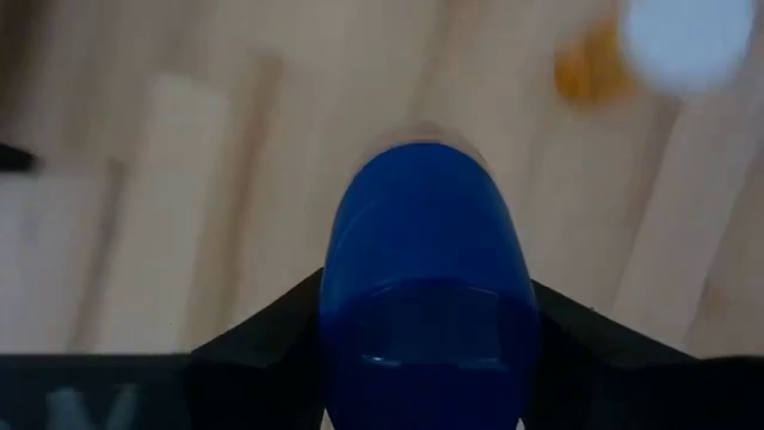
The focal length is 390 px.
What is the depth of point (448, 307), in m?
0.067
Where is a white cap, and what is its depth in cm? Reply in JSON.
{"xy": [685, 36], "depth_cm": 14.0}
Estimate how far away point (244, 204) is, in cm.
21.1
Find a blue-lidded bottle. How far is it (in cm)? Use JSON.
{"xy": [431, 315], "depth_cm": 6.7}
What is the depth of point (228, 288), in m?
0.215
